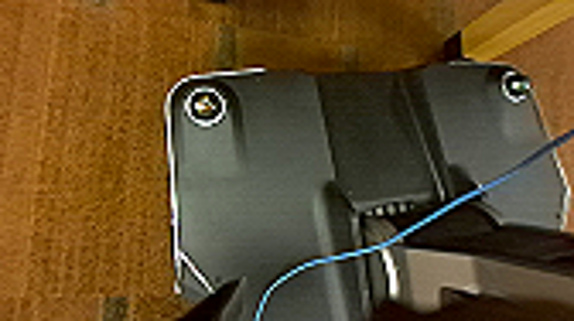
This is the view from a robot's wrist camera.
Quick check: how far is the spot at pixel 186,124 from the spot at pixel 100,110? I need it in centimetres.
around 36.3cm
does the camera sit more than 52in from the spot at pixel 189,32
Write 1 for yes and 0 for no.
0
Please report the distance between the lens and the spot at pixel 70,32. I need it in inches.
around 26.6in
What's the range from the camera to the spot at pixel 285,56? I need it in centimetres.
around 77.5cm
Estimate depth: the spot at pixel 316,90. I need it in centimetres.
around 47.6cm
